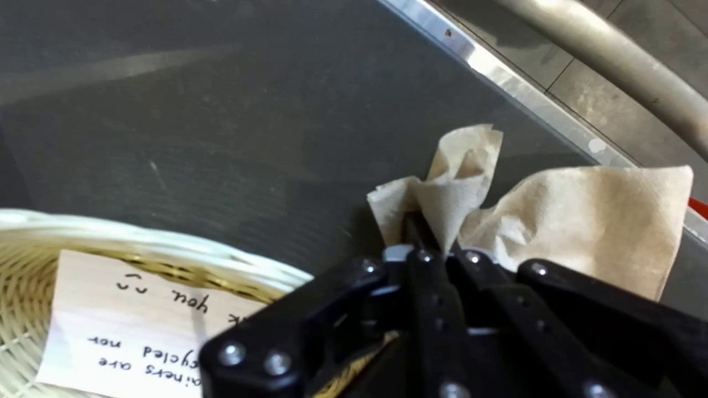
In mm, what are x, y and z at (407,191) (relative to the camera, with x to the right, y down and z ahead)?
(21, -3, 157)

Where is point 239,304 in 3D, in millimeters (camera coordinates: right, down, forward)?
(-54, 49, 190)

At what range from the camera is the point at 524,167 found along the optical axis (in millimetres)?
175

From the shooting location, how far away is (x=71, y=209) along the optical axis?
183 millimetres

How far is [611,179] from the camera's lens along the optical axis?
6.25 inches

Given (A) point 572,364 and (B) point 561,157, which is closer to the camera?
(A) point 572,364

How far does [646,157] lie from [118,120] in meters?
1.279

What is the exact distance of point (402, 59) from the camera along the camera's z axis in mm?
158

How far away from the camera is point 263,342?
8.8 centimetres

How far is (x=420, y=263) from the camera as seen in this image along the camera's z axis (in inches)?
4.88

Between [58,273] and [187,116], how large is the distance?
0.299 ft

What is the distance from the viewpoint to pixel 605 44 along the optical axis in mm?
235

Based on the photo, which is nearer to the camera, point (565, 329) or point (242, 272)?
point (565, 329)

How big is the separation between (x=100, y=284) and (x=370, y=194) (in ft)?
0.423

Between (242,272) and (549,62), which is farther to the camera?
(549,62)

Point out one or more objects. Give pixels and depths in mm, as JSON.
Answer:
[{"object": "crumpled beige paper napkin", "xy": [597, 226], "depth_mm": 163}, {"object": "handwritten note", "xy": [116, 342], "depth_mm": 194}]

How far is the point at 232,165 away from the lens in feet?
0.573

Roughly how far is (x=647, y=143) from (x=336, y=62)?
121.1cm
